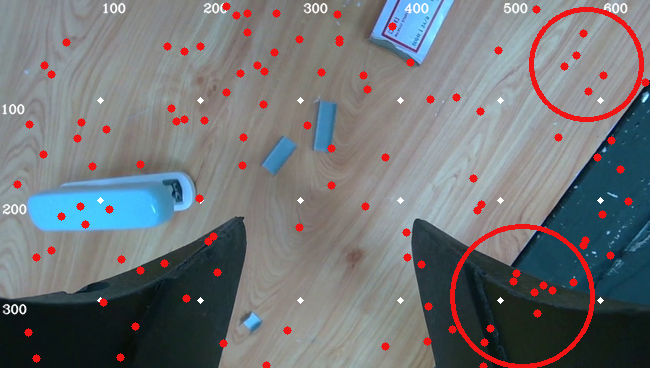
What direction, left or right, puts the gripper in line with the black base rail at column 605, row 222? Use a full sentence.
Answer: To bring the tool in line with the black base rail at column 605, row 222, nudge it right.
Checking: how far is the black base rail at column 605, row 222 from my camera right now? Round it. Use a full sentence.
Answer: Measured from the camera, the black base rail at column 605, row 222 is 25 centimeters away.
